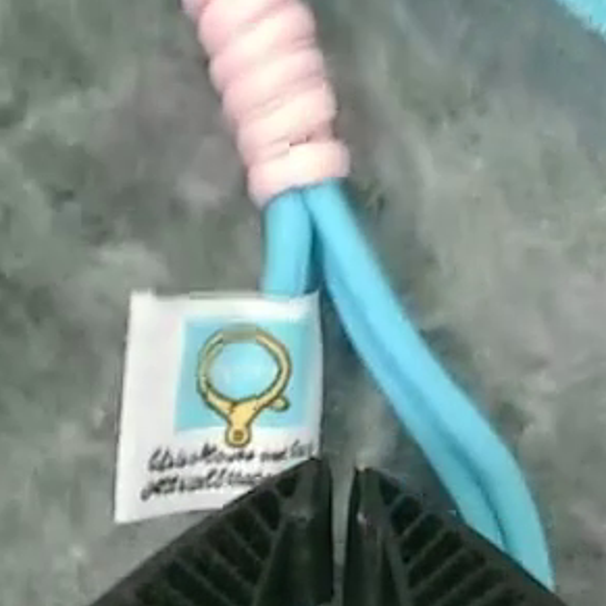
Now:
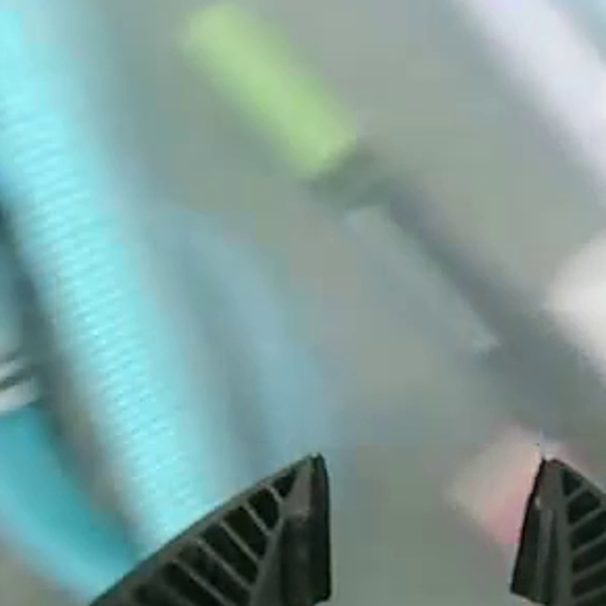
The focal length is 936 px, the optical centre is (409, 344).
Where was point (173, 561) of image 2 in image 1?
on the gripper
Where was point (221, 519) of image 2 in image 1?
on the gripper
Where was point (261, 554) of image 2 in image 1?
on the gripper
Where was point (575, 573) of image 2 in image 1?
on the gripper
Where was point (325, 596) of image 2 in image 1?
on the gripper
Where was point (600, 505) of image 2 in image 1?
on the gripper
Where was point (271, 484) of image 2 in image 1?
on the gripper
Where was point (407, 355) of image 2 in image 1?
out of view
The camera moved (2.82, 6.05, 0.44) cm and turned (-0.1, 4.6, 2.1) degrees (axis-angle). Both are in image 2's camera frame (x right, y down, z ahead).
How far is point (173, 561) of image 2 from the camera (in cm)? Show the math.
In image 1: it moves with the camera, so can't triangulate
Estimated depth ≈ 10.3 cm
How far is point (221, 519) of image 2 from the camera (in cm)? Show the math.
In image 1: it moves with the camera, so can't triangulate
Estimated depth ≈ 11.2 cm
